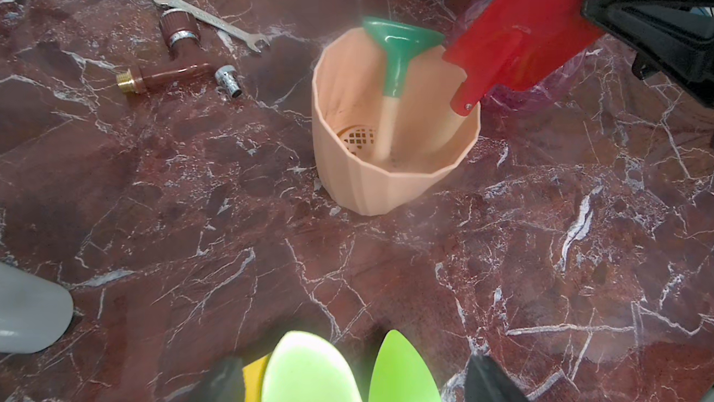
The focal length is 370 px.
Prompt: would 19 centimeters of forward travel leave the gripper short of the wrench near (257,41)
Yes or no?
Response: yes

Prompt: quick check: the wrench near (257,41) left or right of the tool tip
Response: left

